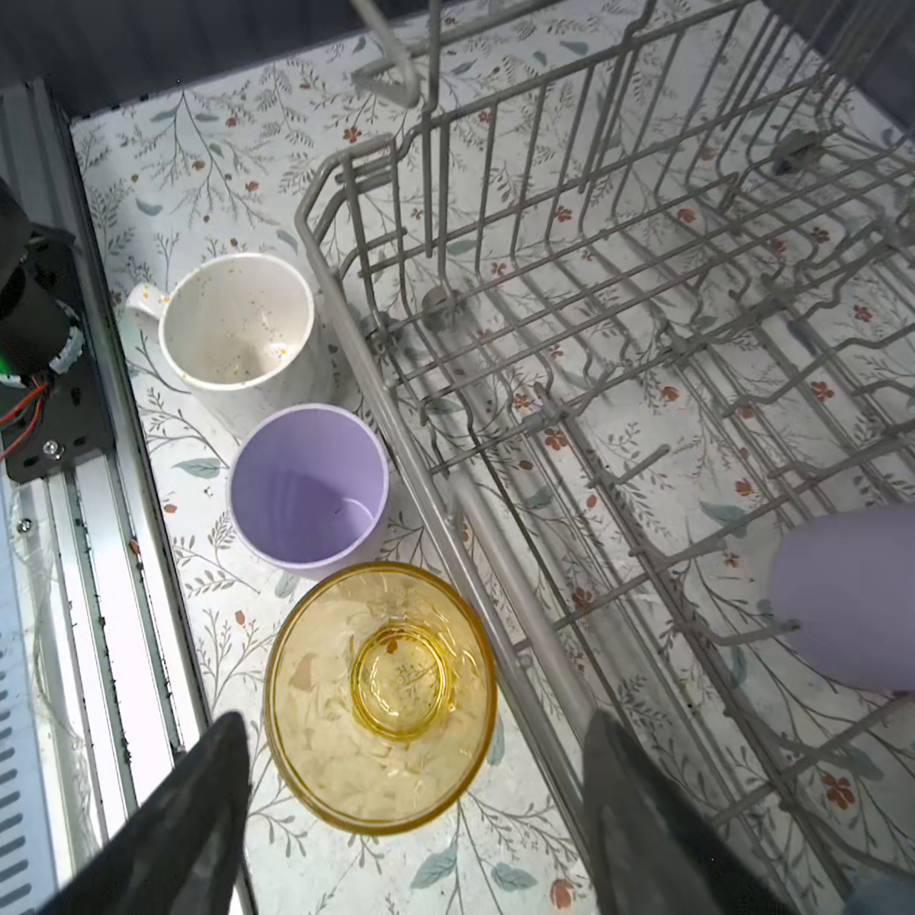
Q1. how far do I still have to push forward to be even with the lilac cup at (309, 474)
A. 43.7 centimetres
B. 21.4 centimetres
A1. B

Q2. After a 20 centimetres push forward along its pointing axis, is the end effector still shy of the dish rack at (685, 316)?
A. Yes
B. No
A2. A

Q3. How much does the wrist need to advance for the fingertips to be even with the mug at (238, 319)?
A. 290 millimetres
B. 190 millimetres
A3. A

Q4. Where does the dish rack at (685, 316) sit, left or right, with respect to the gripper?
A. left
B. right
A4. B

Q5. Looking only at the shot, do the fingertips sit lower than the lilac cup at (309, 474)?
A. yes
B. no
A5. A

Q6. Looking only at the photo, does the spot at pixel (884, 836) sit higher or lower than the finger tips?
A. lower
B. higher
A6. A

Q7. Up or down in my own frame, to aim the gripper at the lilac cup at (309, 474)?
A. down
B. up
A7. A

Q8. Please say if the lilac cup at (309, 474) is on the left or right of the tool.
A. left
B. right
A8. A

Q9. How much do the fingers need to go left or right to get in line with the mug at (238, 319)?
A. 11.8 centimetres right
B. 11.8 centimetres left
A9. B

